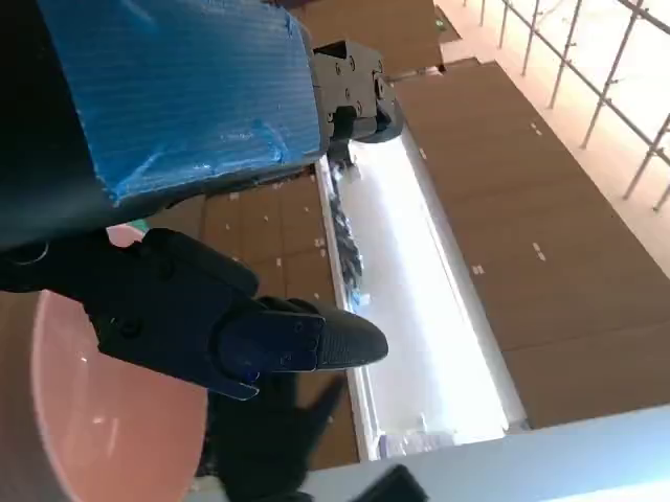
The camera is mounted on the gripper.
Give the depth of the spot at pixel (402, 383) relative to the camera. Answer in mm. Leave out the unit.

2216

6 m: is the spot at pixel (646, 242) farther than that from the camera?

No.

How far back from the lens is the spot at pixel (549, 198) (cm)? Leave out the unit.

248.1

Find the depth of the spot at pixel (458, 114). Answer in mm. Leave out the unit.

3057

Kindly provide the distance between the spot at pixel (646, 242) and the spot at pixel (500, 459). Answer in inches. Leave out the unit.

86.4

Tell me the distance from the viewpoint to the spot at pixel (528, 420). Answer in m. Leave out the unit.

1.822

